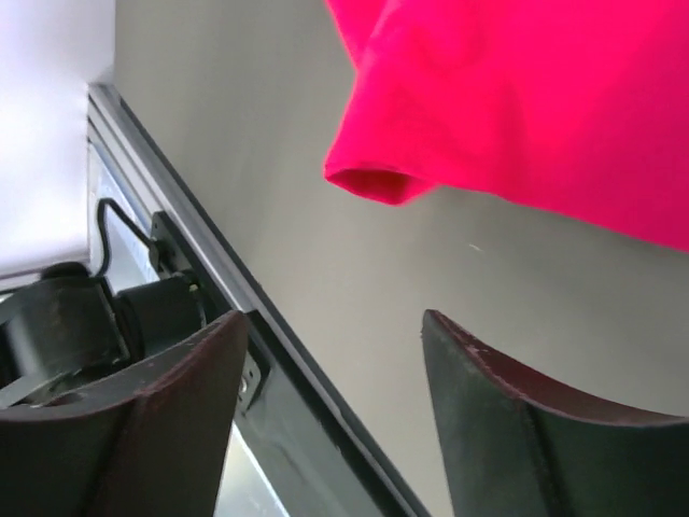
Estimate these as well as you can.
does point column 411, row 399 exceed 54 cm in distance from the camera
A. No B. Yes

A

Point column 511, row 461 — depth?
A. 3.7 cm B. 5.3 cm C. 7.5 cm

C

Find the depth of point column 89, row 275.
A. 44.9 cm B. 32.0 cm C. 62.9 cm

B

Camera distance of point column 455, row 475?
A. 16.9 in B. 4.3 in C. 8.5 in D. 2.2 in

B

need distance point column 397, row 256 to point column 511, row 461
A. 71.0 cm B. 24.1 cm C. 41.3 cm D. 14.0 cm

D

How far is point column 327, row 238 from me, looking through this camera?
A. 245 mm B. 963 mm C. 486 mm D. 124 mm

A

